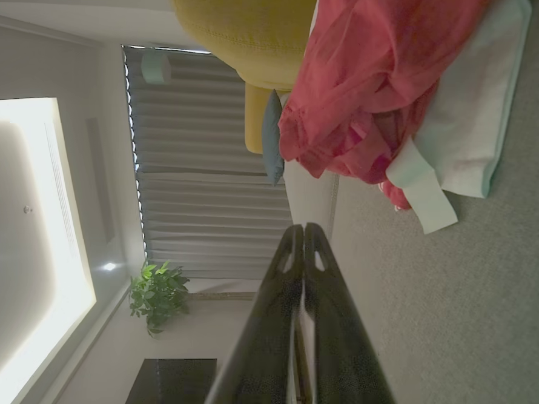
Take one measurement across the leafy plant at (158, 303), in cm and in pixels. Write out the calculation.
Actual size ≈ 76.2 cm
Opposite edges: (158, 332), (159, 267)
Apparent size = sqrt((159 - 158)^2 + (332 - 267)^2) = 65 px
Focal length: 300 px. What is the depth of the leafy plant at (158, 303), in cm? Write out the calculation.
Distance = focal length * actual size / apparent size = 300 * 76.2 / 65 = 351.7 cm
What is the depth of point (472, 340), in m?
0.161
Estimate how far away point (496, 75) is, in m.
0.144
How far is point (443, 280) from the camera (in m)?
0.183
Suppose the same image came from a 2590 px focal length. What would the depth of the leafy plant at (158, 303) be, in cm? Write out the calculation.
Distance = focal length * actual size / apparent size = 2590 * 76.2 / 65 = 3036.3 cm
